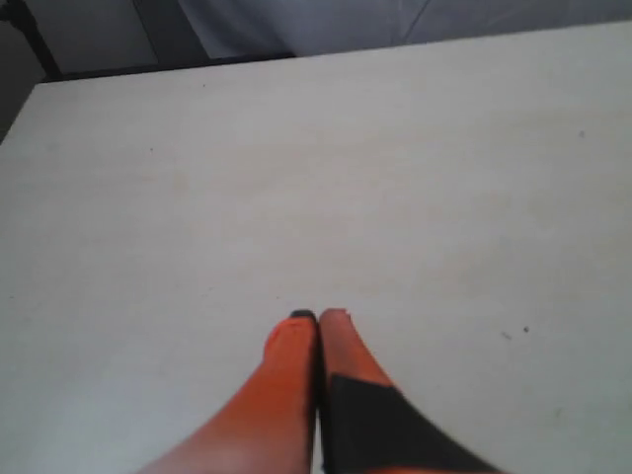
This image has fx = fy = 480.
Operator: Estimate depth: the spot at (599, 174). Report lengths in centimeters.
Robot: 49.1
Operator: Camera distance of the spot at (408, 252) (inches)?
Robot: 18.0
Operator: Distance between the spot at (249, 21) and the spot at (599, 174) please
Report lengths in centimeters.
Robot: 66.3
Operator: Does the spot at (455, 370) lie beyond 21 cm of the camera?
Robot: yes
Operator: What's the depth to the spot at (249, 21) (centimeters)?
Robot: 90.7
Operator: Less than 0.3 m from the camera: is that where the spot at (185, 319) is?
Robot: no
